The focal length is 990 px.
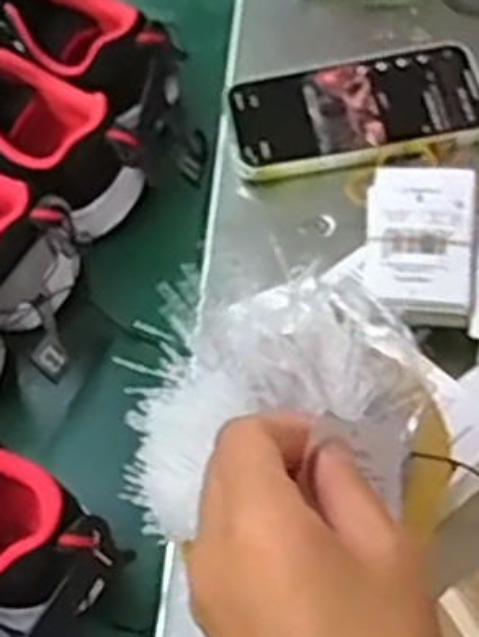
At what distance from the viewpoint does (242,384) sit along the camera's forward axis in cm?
35.1

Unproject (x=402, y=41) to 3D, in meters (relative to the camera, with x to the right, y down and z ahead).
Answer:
(0.098, -0.167, 0.643)

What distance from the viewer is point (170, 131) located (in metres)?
0.61

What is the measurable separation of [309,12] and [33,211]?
0.830ft

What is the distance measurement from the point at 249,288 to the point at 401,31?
0.699 ft

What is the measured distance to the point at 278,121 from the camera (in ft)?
1.99

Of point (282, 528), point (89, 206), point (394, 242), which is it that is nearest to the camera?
point (282, 528)

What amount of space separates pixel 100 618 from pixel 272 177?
0.28m

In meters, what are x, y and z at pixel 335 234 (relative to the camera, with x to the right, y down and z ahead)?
(0.053, -0.046, 0.574)

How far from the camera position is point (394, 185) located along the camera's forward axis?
0.53 m

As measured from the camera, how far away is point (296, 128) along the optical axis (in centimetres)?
60.1

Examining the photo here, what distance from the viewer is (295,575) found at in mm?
265

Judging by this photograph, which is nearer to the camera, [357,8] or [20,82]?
[20,82]

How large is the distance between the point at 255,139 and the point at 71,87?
0.375 ft

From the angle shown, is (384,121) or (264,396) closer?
(264,396)

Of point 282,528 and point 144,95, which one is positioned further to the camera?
point 144,95

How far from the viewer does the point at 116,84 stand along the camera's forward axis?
0.60 metres

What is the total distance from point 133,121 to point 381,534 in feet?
1.26

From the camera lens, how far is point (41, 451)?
562 mm

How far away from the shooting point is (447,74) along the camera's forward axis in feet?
2.03

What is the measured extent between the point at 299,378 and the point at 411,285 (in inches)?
6.34

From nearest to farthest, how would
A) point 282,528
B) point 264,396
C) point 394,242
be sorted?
point 282,528 < point 264,396 < point 394,242

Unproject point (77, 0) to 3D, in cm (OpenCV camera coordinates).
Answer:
(-10.4, -20.1, 65.2)
